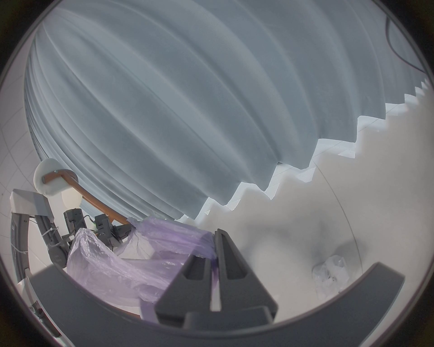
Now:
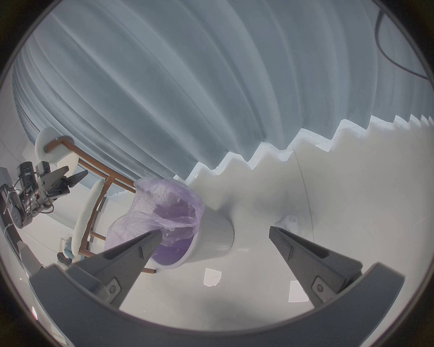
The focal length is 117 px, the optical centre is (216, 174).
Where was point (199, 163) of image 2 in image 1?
[209, 198]
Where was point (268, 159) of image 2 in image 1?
[289, 183]
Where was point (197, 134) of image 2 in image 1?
[201, 166]
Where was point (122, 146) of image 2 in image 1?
[125, 184]
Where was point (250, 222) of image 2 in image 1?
[278, 269]
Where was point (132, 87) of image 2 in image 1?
[125, 119]
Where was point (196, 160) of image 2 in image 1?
[206, 196]
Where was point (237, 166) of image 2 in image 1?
[252, 198]
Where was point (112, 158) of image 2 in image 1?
[118, 196]
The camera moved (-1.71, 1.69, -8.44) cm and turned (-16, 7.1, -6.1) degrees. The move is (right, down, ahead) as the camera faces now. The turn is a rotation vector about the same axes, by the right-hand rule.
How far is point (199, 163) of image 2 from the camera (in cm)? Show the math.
In image 1: (209, 198)
Lens distortion: small
Without the rotation = (209, 198) rotated by (16, -7.1, 6.1) degrees = (194, 163)
Shift in x = 194 - 199 = -5 px, too small to triangulate
Estimated depth ≈ 74.1 cm
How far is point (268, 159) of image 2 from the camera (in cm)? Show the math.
In image 1: (289, 183)
Lens distortion: too large to triangulate
Estimated depth ≈ 48.5 cm
